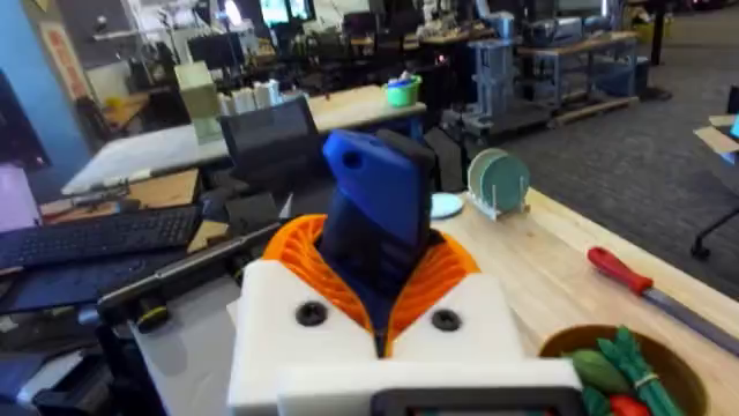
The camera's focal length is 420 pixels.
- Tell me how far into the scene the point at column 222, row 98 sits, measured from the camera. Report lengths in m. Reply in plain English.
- The point at column 222, row 98 lies at roughly 2.35 m from the camera.
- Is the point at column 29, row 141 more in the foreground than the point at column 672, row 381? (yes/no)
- no
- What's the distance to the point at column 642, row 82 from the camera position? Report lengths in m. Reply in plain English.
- The photo places the point at column 642, row 82 at a depth of 4.54 m.
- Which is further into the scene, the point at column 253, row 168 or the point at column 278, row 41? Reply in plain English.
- Of the point at column 253, row 168 and the point at column 278, row 41, the one farther from the camera is the point at column 278, row 41.
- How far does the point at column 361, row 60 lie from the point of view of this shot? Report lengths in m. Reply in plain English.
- From the lens, the point at column 361, row 60 is about 5.45 m away.
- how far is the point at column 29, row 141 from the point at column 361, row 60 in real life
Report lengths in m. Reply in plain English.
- Going straight from the point at column 361, row 60 to the point at column 29, row 141 covers 4.36 m.
